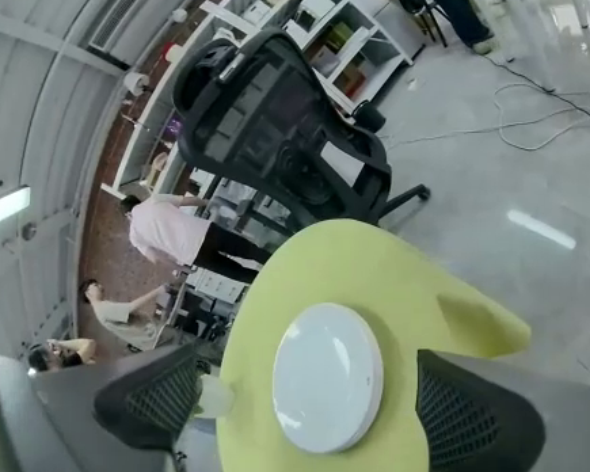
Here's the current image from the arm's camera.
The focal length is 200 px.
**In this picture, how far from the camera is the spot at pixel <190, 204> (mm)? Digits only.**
1722

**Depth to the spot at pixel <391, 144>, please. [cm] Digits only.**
144.0

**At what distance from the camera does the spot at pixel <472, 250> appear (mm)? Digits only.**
643

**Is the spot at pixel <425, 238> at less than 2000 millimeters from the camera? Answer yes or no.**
Yes.

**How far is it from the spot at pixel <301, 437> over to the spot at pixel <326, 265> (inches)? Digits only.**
8.4

